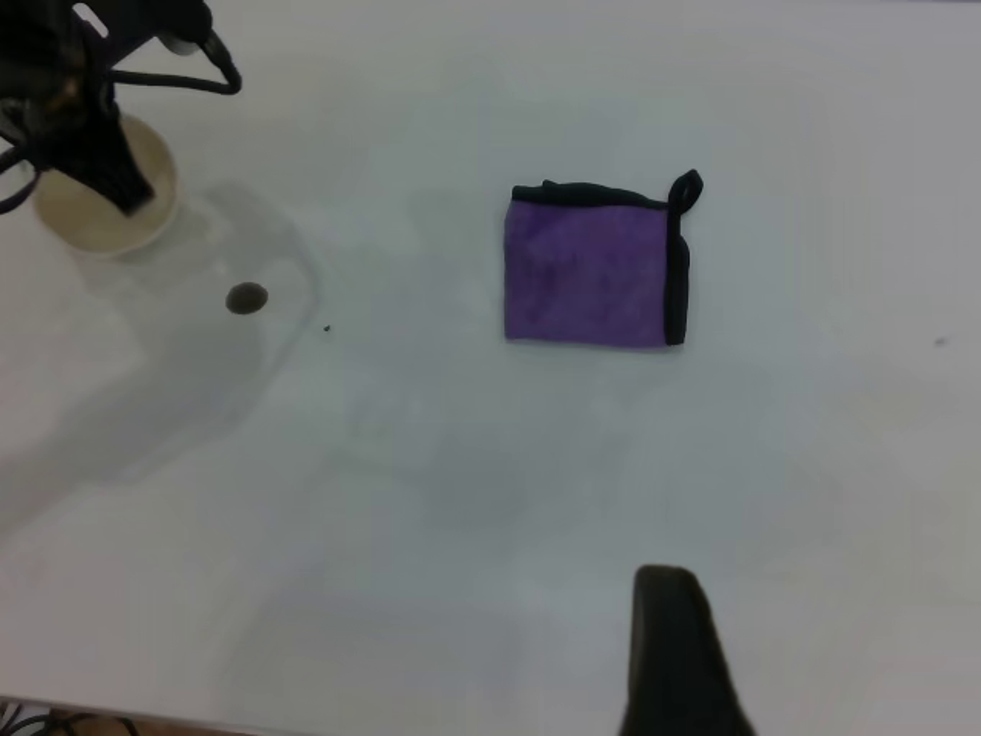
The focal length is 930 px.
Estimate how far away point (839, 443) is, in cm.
51.8
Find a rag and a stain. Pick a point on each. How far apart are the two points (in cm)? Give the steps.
Rag: at (593, 275), depth ≈ 58.7 cm
Stain: at (247, 301), depth ≈ 60.4 cm
Gap across the image ≈ 22.2 cm
Depth gap = 60.4 − 58.7 = 1.7 cm
Straight-line distance = √(gap across the image² + depth gap²) = √(22.2² + 1.7²) = 22.3 cm
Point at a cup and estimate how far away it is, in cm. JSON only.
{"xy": [106, 215], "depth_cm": 59.4}
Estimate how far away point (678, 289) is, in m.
0.574
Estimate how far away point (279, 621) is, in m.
0.488
